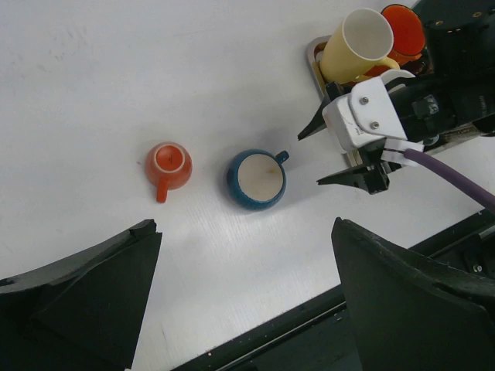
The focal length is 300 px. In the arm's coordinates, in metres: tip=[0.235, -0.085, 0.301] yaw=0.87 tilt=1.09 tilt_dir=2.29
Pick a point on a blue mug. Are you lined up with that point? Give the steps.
Blue mug: pixel (257, 181)
Spot straight below the gripper: (190, 237)
Gap right in the image ≈ 0.076 m
Gap up in the image ≈ 0.071 m
Image right, in the arm's axes = (cos(yaw), sin(yaw)) = (cos(0.87), sin(0.87)) = (0.645, 0.764)
Image up, in the arm's axes = (-sin(yaw), cos(yaw)) = (-0.764, 0.645)
Move = gap right · image right + gap up · image up = 0.076 · (0.645, 0.764) + 0.071 · (-0.764, 0.645) = (-0.005, 0.104) m
New position = tip + move = (0.235, -0.085) + (-0.005, 0.104) = (0.230, 0.019) m
Distance to move = √((-0.005)² + 0.104²) = 0.104 m
Lined up (within 0.02 m)? 0.104 ≥ 0.02, so no
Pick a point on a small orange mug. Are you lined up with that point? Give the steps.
Small orange mug: pixel (168, 162)
Spot straight below the gripper: (190, 237)
Gap right in the image ≈ -0.034 m
Gap up in the image ≈ 0.090 m
Image right, in the arm's axes = (cos(yaw), sin(yaw)) = (cos(0.87), sin(0.87)) = (0.645, 0.764)
Image up, in the arm's axes = (-sin(yaw), cos(yaw)) = (-0.764, 0.645)
Move = gap right · image right + gap up · image up = -0.034 · (0.645, 0.764) + 0.090 · (-0.764, 0.645) = (-0.091, 0.032) m
New position = tip + move = (0.235, -0.085) + (-0.091, 0.032) = (0.144, -0.053) m
Distance to move = √((-0.091)² + 0.032²) = 0.096 m
Lined up (within 0.02 m)? 0.096 ≥ 0.02, so no
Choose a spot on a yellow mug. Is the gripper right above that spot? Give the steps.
Yellow mug: pixel (360, 45)
Spot straight below the gripper: (190, 237)
Gap right in the image ≈ 0.242 m
Gap up in the image ≈ 0.295 m
Image right, in the arm's axes = (cos(yaw), sin(yaw)) = (cos(0.87), sin(0.87)) = (0.645, 0.764)
Image up, in the arm's axes = (-sin(yaw), cos(yaw)) = (-0.764, 0.645)
Move = gap right · image right + gap up · image up = 0.242 · (0.645, 0.764) + 0.295 · (-0.764, 0.645) = (-0.069, 0.375) m
New position = tip + move = (0.235, -0.085) + (-0.069, 0.375) = (0.166, 0.290) m
Distance to move = √((-0.069)² + 0.375²) = 0.381 m
Lined up (within 0.02 m)? 0.381 ≥ 0.02, so no
